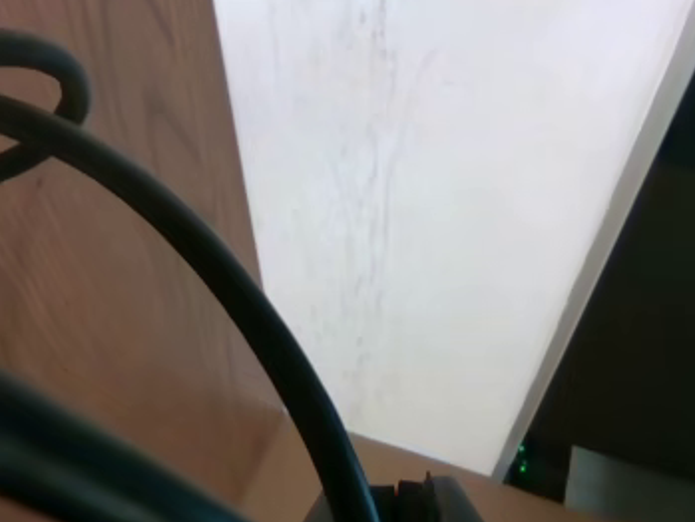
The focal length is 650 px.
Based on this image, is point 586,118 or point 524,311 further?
point 524,311

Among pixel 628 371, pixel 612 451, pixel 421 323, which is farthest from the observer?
pixel 612 451

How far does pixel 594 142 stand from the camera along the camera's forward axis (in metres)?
0.513

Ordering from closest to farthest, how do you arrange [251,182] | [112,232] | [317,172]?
[112,232]
[317,172]
[251,182]

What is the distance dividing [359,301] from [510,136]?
0.313 metres

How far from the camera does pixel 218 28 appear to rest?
0.549 meters

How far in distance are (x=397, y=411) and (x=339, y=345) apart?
0.163m

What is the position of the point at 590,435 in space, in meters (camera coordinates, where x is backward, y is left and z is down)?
(-1.351, -0.526, 0.377)

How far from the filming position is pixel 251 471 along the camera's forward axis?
1004mm

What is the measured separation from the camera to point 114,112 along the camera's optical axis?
45.3cm

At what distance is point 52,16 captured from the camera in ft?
1.237

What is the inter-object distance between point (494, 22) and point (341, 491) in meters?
0.455

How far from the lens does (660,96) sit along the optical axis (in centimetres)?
46.9

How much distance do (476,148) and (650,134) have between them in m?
0.140

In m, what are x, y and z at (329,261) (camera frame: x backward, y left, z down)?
(-0.744, 0.019, 0.002)

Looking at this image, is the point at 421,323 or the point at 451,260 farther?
the point at 421,323

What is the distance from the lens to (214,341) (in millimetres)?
727

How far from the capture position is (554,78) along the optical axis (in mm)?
485

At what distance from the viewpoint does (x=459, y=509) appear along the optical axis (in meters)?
0.079

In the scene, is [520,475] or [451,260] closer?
[451,260]

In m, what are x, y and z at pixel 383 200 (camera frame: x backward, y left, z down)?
(-0.642, -0.037, -0.059)

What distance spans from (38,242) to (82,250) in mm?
45

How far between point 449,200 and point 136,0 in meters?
0.312
